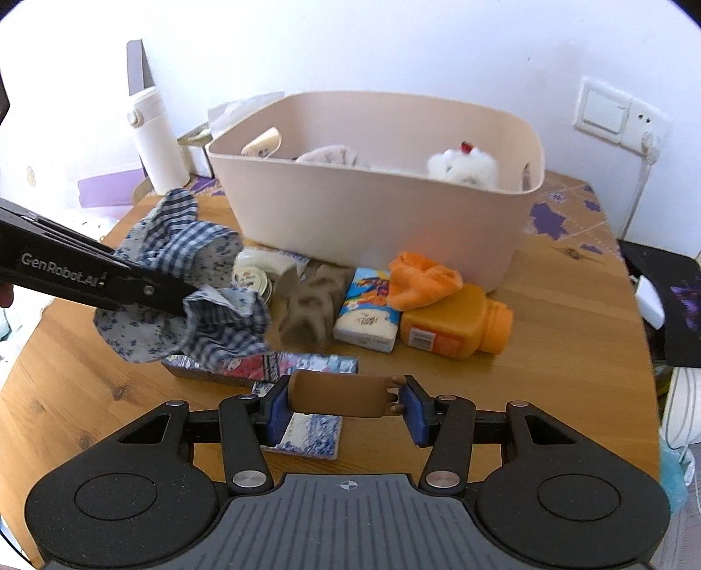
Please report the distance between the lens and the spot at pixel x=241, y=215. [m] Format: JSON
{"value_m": 0.293}
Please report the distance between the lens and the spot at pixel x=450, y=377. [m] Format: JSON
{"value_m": 0.227}
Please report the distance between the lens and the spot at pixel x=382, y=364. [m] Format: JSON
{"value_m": 0.238}
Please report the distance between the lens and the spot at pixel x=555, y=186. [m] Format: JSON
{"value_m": 0.389}
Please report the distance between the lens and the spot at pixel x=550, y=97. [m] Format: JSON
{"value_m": 0.337}
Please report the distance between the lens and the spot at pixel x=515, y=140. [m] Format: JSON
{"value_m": 0.284}
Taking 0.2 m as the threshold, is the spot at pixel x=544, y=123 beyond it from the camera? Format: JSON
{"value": true}
